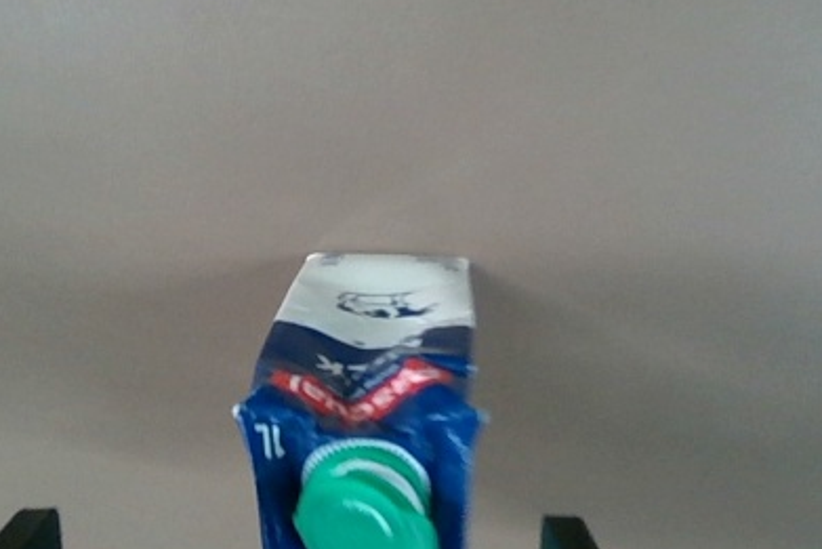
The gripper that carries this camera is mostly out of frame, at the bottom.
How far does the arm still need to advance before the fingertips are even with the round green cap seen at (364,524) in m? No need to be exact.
0.02 metres.

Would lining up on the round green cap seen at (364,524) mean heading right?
yes

